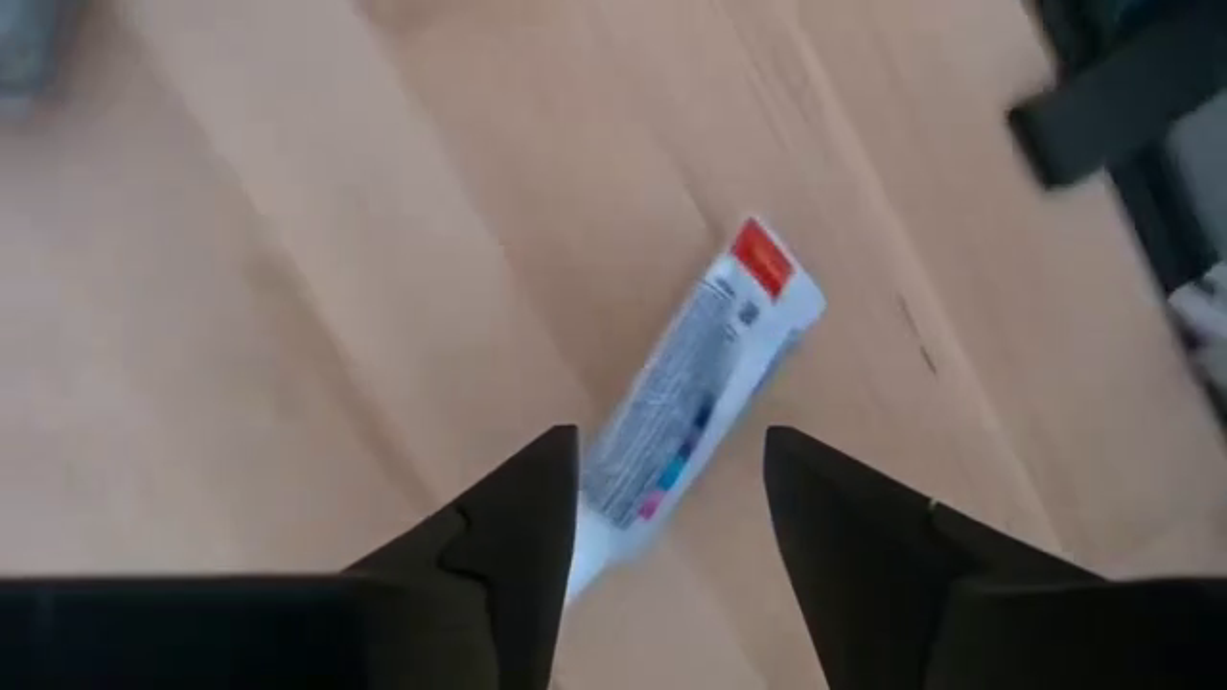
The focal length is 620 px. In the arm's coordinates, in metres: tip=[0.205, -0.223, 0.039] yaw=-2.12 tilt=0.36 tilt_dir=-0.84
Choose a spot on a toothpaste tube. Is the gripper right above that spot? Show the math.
Toothpaste tube: at (700, 391)
Going straight down, the gripper lands at: (648, 433)
Offset right in the picture ≈ 0.013 m
Offset up in the picture ≈ 0.009 m
Picture right, in the arm's axes = (cos(yaw), sin(yaw)) = (cos(-2.12), sin(-2.12)) = (-0.522, -0.853)
Picture up, in the arm's axes = (-sin(yaw), cos(yaw)) = (0.853, -0.522)
Move = offset right × picture right + offset up × picture up = 0.013 × (-0.522, -0.853) + 0.009 × (0.853, -0.522) = (0.001, -0.016) m
New position = tip + move = (0.205, -0.223) + (0.001, -0.016) = (0.206, -0.239) m
Distance to move = √(0.001² + (-0.016)²) = 0.016 m
Lined up (within 0.02 m)? 0.016 < 0.02, so yes
